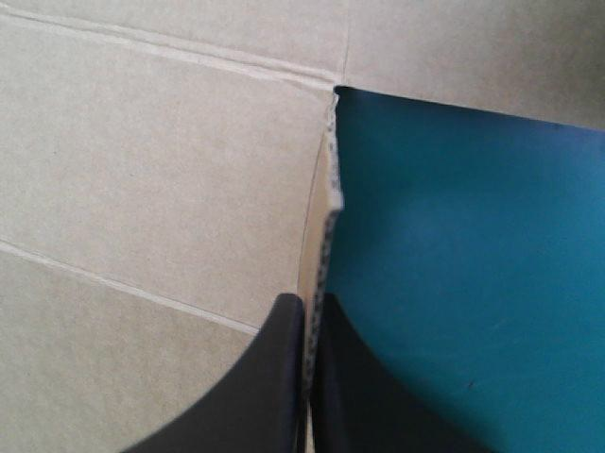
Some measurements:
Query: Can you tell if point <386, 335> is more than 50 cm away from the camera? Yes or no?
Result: No
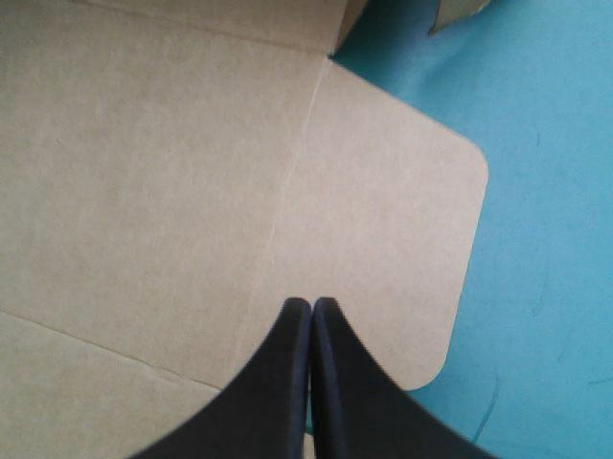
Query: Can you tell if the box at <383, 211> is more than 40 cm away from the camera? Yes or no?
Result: No
